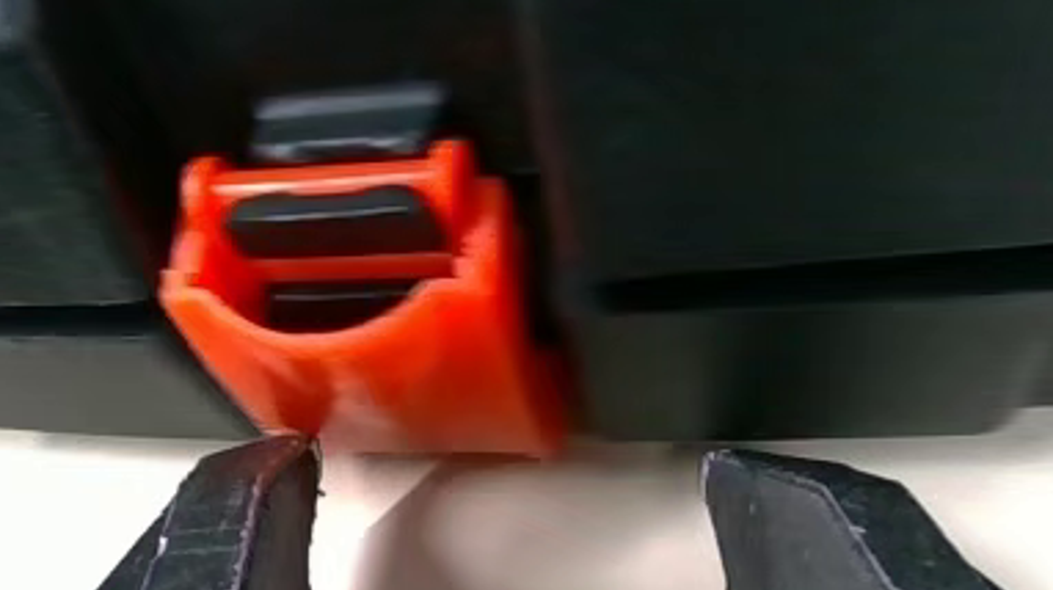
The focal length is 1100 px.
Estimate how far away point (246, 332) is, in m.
0.085
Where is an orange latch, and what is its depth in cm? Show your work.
Location: (351, 299)
Opposite edges: (173, 321), (522, 296)
Span in pixels = sqrt((522 - 173)**2 + (321 - 296)**2) = 350 px
Physical span ~ 2.8 cm
Depth = focal length * physical span / span in pixels = 1100 * 2.8 / 350 = 8.8 cm
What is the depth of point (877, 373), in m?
0.088
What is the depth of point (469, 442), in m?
0.103
